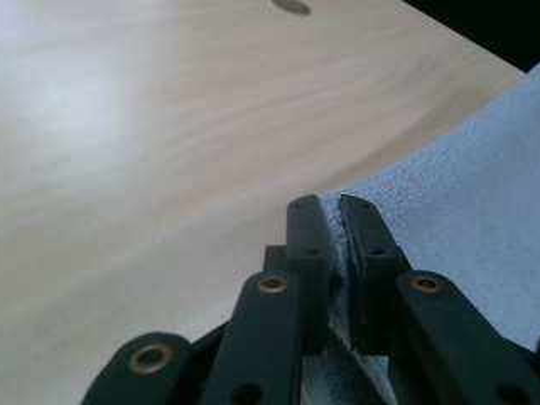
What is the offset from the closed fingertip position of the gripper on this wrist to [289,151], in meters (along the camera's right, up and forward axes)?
(-0.003, 0.043, 0.138)

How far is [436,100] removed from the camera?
364mm

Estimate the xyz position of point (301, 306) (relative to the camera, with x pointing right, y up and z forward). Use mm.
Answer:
(6, -19, 68)

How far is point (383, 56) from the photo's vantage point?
1.326 ft

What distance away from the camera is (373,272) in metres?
0.08

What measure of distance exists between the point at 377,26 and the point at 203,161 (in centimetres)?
36.4

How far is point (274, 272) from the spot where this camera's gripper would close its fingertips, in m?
0.04

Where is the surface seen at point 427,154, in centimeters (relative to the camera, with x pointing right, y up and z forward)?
(9.5, 2.9, 21.4)

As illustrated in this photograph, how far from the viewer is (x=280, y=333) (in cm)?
6.0

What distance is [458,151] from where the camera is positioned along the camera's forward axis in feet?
0.75

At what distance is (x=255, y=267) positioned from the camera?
0.18 meters

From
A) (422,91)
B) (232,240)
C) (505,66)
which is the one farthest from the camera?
(505,66)

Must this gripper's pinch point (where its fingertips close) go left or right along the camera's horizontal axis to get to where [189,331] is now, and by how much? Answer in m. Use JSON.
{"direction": "left", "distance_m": 0.050}

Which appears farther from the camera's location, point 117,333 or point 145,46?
point 145,46

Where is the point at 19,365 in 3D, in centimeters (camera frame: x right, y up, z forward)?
(-8.8, -5.8, 13.5)

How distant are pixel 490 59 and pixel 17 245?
1.892 feet

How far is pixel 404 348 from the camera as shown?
0.232 ft

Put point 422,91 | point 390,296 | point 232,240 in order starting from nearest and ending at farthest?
point 390,296
point 232,240
point 422,91

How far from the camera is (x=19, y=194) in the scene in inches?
7.08

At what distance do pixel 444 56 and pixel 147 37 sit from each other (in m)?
0.36

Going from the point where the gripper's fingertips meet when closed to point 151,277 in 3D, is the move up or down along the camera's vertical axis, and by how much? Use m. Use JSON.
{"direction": "down", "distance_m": 0.026}

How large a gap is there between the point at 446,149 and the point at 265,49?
19.7cm

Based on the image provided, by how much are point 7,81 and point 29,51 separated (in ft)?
0.12

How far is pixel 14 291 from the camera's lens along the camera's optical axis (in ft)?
0.49

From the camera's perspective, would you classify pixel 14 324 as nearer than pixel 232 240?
Yes

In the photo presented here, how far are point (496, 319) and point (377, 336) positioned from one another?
14.2cm
